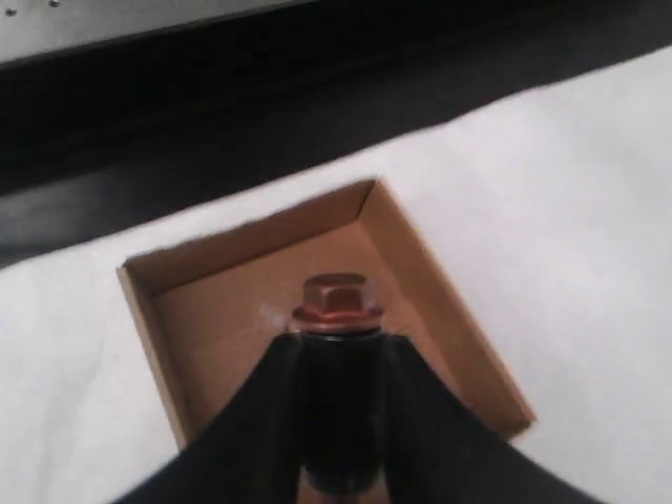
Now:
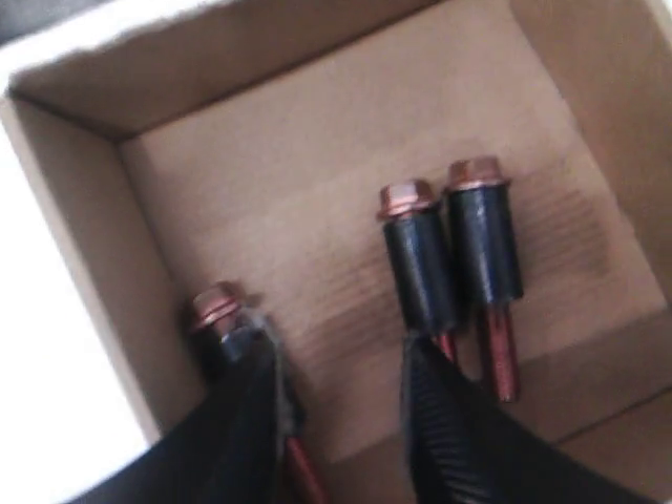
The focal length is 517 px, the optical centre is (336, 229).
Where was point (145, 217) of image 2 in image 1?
[164, 339]
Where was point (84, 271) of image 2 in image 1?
[150, 353]
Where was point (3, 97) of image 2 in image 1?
[121, 267]
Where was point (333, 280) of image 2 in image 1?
hidden
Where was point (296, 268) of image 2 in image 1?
hidden
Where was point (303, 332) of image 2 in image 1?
hidden
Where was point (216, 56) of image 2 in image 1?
[220, 251]
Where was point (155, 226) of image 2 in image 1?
[169, 344]
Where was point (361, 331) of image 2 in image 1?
hidden
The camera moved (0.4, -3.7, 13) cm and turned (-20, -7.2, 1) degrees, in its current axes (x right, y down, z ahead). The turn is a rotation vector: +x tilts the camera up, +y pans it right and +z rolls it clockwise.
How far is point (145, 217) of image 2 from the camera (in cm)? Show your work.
In image 1: (164, 339)
Lens distortion: small
Without the rotation = (164, 339) rotated by (20, 7.2, -1) degrees = (236, 158)
Parallax in x = 236 − 145 = 91 px
Pixels from centre = 236 − 336 = -100 px
Depth = (focal length × move right − pixels from centre × move ahead) / parallax = (517 × 0.4 − (-100) × 13) / 91 = (206.8 − (-1300)) / 91 = 1506.8 / 91 = 16.6 cm
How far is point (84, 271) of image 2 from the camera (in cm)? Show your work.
In image 1: (150, 353)
Lens distortion: small
Without the rotation = (150, 353) rotated by (20, 7.2, -1) degrees = (225, 171)
Parallax in x = 225 − 84 = 141 px
Pixels from centre = 225 − 336 = -111 px
Depth = (focal length × move right − pixels from centre × move ahead) / parallax = (517 × 0.4 − (-111) × 13) / 141 = (206.8 − (-1443)) / 141 = 1649.8 / 141 = 11.7 cm
